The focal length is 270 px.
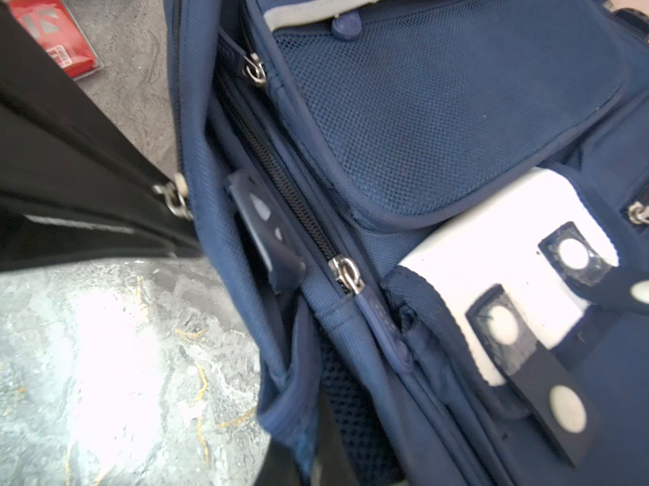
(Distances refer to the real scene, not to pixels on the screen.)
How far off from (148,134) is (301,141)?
0.480 feet

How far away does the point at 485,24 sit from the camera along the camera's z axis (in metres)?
0.146

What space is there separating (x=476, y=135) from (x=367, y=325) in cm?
9.2

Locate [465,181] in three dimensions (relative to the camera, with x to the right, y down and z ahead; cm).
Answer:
(5.5, -2.3, 11.3)

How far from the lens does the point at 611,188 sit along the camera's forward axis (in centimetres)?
16.0

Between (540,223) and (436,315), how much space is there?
0.072 meters

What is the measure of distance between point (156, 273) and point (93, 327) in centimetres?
4.2

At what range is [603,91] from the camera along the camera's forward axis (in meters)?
0.162

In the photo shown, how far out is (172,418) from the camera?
0.142 m

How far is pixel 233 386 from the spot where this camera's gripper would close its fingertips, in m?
0.075

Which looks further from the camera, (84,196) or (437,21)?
(437,21)

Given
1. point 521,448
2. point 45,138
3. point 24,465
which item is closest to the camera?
point 45,138

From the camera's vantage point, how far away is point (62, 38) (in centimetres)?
17.9

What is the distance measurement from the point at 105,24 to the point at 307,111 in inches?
8.89

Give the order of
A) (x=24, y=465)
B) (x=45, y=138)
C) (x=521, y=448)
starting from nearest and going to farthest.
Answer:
1. (x=45, y=138)
2. (x=521, y=448)
3. (x=24, y=465)

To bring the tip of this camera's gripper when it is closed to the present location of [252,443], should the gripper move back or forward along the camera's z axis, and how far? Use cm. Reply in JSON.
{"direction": "forward", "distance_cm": 5.1}

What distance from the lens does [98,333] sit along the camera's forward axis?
0.145m

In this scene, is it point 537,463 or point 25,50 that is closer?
point 25,50

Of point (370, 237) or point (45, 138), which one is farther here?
point (370, 237)

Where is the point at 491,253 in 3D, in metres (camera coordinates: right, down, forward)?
(0.067, 0.004, 0.116)

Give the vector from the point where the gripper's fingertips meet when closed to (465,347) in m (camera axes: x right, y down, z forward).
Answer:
(0.056, -0.016, 0.002)

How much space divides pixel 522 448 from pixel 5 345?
247mm

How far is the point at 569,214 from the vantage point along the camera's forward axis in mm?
134

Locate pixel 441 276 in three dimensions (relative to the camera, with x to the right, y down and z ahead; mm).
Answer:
(42, 12, 104)

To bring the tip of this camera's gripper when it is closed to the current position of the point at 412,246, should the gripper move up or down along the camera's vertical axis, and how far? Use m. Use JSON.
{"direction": "up", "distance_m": 0.047}

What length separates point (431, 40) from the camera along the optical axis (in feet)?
0.420

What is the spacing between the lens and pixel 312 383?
0.228ft
